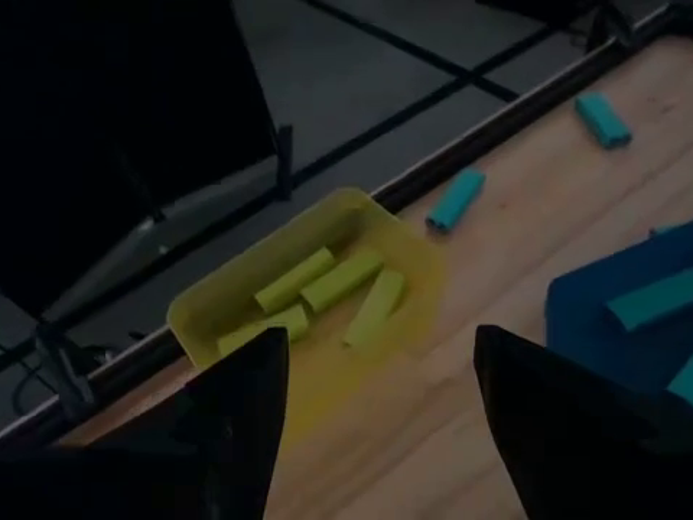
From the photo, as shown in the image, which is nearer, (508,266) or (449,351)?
(449,351)

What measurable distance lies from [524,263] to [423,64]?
1989mm

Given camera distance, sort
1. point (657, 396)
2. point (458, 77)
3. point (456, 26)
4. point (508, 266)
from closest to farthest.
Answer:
point (657, 396) → point (508, 266) → point (458, 77) → point (456, 26)

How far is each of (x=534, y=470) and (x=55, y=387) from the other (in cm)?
38.6

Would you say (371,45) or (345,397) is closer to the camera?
(345,397)

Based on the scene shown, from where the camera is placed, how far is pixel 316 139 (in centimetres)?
194.5

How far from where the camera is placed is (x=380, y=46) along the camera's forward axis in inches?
91.78

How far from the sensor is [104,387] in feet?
1.239

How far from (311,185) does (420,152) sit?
43.3 cm

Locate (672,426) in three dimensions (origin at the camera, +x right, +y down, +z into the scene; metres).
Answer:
(0.042, 0.022, 0.061)

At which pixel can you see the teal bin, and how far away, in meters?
(568, 306), 0.314 meters

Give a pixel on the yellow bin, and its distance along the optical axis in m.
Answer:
(210, 306), 0.369 m

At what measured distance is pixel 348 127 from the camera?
6.422ft

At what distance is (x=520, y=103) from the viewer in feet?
1.679

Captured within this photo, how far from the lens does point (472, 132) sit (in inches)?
19.46

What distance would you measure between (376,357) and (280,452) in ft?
0.325

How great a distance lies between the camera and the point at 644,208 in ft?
1.362

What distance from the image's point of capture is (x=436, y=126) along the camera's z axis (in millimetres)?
1862

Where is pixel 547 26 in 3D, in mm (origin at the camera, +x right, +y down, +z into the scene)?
(938, -1087, 2184)
